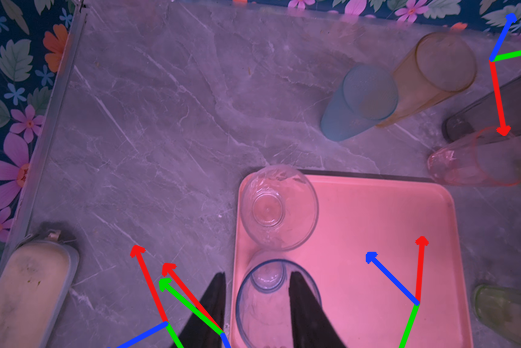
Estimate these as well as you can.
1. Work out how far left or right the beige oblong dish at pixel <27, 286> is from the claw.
12.0 inches left
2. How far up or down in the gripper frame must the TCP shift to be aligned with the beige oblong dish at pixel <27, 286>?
6.4 inches down
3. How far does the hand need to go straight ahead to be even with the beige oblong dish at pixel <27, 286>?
roughly 4.3 inches
